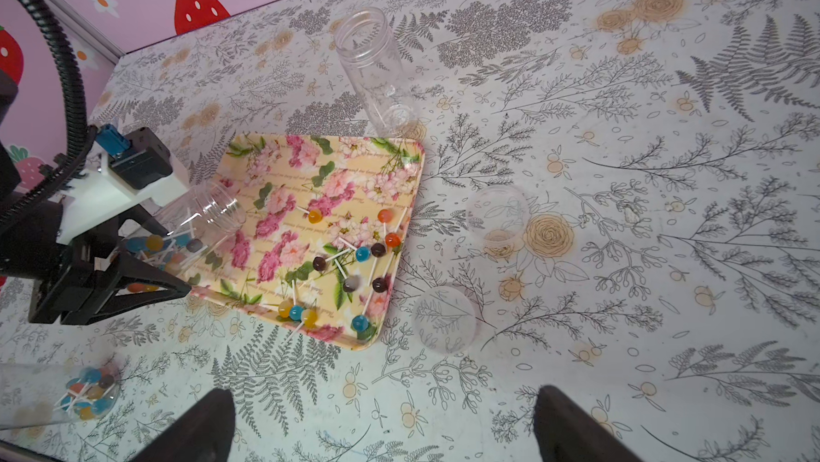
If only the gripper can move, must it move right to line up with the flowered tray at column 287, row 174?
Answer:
No
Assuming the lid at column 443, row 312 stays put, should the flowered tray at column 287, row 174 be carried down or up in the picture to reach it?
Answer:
Down
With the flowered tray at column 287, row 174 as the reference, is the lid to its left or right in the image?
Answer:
Right
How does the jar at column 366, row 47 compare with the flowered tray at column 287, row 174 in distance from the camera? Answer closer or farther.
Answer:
Closer
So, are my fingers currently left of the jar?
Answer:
No
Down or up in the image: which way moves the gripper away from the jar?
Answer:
Down
